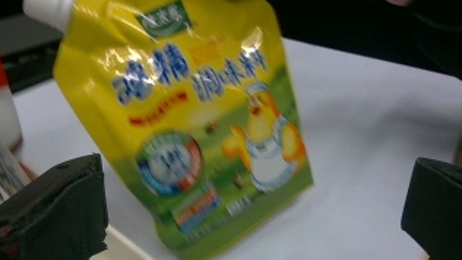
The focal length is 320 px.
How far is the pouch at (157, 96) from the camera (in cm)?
21.3
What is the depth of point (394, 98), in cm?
41.4
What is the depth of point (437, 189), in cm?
8.0
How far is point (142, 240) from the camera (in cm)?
25.1
